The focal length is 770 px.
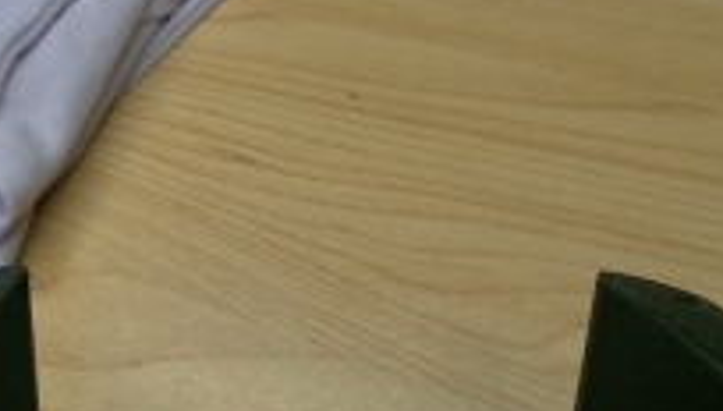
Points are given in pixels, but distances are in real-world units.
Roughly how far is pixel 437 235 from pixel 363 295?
0.074 ft

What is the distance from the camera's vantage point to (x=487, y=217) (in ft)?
0.565

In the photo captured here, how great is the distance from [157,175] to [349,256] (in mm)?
51

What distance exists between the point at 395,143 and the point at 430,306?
0.047 m

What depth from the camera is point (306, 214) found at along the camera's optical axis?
0.172 metres

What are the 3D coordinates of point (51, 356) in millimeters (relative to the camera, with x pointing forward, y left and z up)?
(146, 62, -30)

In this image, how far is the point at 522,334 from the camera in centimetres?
15.3

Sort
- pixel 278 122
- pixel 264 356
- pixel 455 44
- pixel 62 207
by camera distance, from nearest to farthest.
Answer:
pixel 264 356 → pixel 62 207 → pixel 278 122 → pixel 455 44

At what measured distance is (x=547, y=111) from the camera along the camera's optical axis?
195 mm

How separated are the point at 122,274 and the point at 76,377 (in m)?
0.026

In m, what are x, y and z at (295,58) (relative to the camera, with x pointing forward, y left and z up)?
(0.209, 0.018, 0.039)

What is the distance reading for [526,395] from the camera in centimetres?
14.4

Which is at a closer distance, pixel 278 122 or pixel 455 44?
pixel 278 122

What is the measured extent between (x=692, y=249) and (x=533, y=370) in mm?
45

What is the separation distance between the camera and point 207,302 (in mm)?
155

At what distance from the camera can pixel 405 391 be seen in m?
0.144

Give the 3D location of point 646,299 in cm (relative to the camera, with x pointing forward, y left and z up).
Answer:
(8.8, -3.0, -1.0)

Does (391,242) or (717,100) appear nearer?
(391,242)

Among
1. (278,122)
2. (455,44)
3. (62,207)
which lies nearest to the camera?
(62,207)

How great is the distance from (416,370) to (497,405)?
16 mm

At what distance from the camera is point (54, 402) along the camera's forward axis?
0.139 metres

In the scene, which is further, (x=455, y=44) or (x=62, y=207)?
(x=455, y=44)

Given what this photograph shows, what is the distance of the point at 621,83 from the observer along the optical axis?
0.202m
